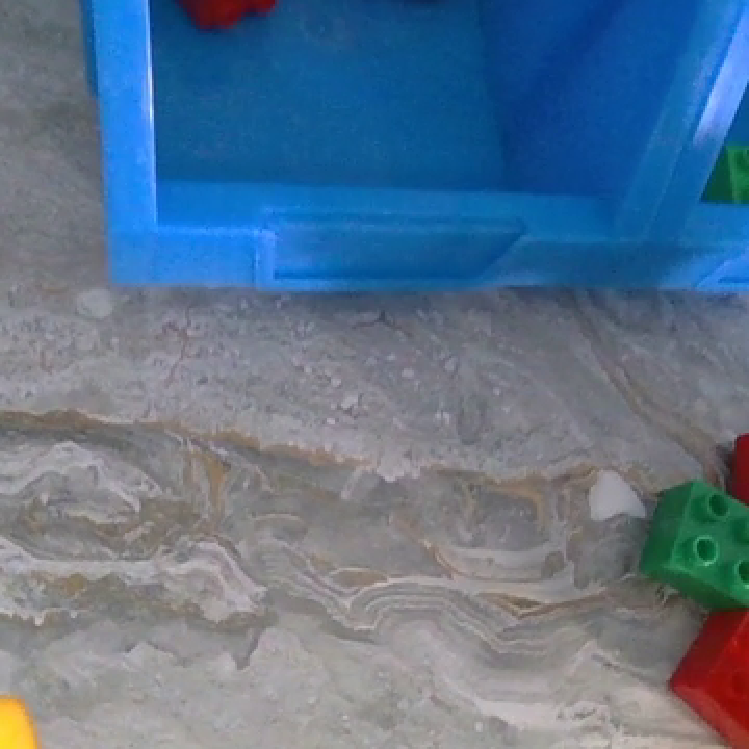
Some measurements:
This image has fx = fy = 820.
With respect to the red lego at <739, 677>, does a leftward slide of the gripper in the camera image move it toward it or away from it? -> away from it
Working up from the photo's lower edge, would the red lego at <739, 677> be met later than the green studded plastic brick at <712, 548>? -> no
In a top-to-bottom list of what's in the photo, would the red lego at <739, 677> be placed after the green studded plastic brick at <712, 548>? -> yes
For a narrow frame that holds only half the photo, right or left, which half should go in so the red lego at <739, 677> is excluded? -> left
